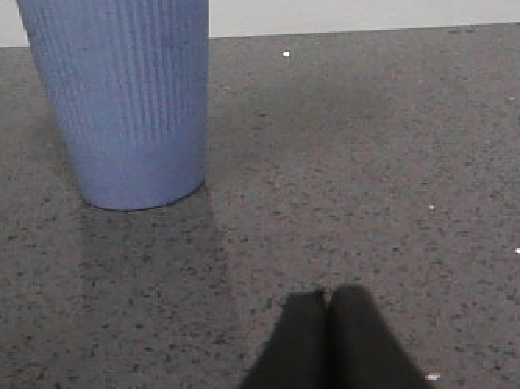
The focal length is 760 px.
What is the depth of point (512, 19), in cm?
57.8
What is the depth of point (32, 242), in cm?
30.9
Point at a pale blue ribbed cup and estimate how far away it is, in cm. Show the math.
Pixel: (117, 67)
Opposite edges: (38, 71), (206, 71)
Span in pixels = 206 - 38 = 168 px
Actual span ≈ 6.7 cm
Depth = focal length × actual span / span in pixels = 760 × 6.7 / 168 = 30.3 cm
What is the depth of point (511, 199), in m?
0.331
